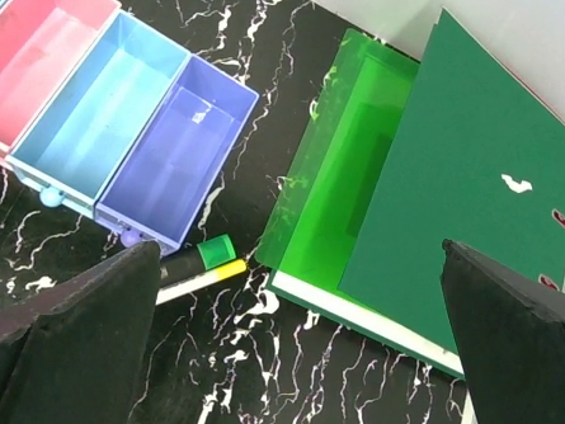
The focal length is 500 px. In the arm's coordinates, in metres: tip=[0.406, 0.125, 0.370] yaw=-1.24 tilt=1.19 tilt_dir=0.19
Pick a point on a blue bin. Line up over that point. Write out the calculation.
Blue bin: at (66, 156)
Spot straight below the gripper: (169, 311)
Gap right in the picture ≈ -0.106 m
Gap up in the picture ≈ 0.138 m
Picture right, in the arm's axes = (cos(yaw), sin(yaw)) = (cos(-1.24), sin(-1.24)) = (0.325, -0.946)
Picture up, in the arm's axes = (-sin(yaw), cos(yaw)) = (0.946, 0.325)
Move = gap right × picture right + gap up × picture up = -0.106 × (0.325, -0.946) + 0.138 × (0.946, 0.325) = (0.096, 0.145) m
Goal = tip + move = (0.406, 0.125) + (0.096, 0.145) = (0.502, 0.270) m
Length of the move = √(0.096² + 0.145²) = 0.174 m
Lined up to begin with (within 0.02 m)? 0.174 ≥ 0.02, so no
